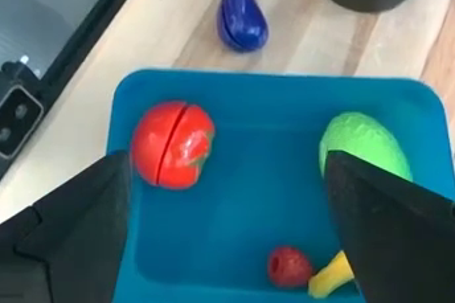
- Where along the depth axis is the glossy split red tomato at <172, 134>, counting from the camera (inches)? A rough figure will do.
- 10in.
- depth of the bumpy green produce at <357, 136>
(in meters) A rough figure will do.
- It's 0.25m away.
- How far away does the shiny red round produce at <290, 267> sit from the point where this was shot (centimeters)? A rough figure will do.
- Depth: 25cm.
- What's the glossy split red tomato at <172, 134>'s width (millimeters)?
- Approximately 46mm.
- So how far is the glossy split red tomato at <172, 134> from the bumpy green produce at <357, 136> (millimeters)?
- approx 108mm
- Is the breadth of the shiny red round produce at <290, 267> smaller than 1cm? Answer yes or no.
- no
